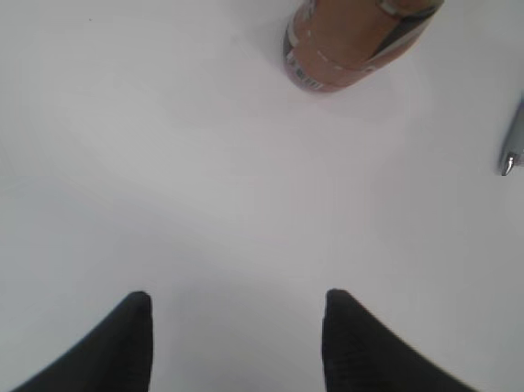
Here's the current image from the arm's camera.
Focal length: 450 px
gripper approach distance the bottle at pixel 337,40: 13.6 cm
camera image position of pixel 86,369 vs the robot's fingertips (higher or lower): lower
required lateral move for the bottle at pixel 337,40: right
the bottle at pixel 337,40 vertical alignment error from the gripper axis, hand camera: 6.8 cm up
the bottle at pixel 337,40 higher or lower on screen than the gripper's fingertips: higher
